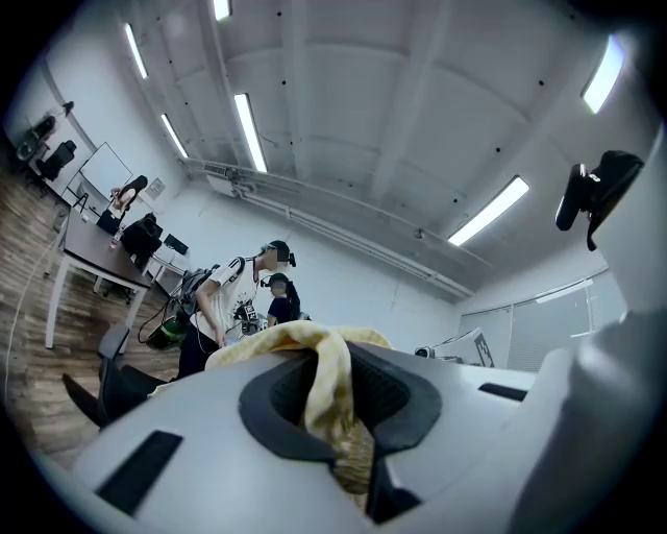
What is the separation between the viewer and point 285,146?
239.7 centimetres

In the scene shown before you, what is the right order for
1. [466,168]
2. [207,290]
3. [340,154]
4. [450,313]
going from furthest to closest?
1. [450,313]
2. [340,154]
3. [466,168]
4. [207,290]

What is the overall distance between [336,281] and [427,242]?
191.5cm

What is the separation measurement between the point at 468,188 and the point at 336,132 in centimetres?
221.0

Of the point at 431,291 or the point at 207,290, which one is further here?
the point at 431,291

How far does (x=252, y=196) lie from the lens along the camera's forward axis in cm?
282.3

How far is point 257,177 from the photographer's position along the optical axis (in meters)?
2.945

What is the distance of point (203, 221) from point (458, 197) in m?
5.113

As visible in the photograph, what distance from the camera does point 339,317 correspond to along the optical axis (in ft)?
8.410

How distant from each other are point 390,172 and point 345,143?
0.856 metres

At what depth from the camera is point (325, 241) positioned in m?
3.085

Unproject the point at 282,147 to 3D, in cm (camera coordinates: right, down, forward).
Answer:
(-92.1, -218.3, 242.7)

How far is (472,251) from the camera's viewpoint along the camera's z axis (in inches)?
95.00

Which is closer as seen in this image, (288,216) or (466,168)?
(466,168)

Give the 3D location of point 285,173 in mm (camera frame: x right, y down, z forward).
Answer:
(-1009, -1947, 2964)

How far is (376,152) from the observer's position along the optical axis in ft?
6.857

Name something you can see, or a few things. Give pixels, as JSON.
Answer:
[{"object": "clothing", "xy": [331, 387]}]

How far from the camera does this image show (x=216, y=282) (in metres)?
0.792
